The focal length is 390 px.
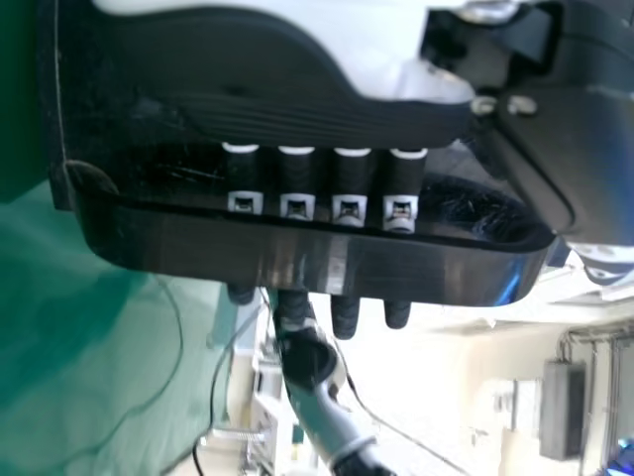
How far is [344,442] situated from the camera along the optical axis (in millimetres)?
352

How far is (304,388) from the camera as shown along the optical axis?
1.362 ft
